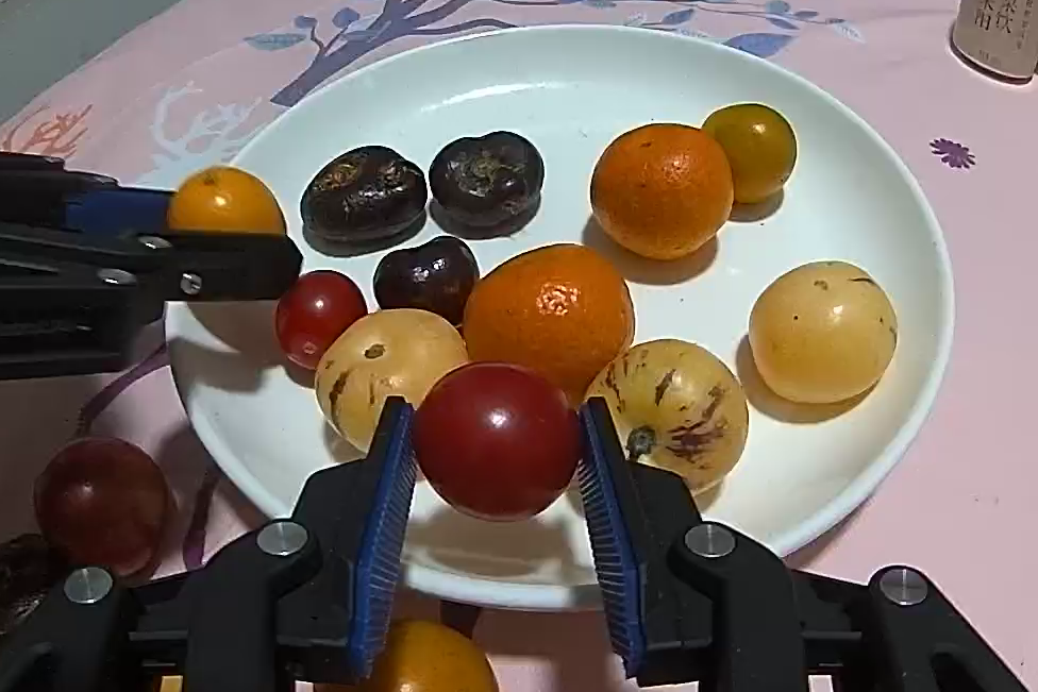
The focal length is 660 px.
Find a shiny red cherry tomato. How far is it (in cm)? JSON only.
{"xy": [324, 301], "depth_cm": 18.3}
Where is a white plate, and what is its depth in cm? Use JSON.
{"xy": [561, 85], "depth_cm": 29.5}
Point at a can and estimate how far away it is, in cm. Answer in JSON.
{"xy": [999, 28], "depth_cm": 30.4}
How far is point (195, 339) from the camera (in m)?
0.18
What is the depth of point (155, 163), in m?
0.31
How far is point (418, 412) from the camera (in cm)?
11.5
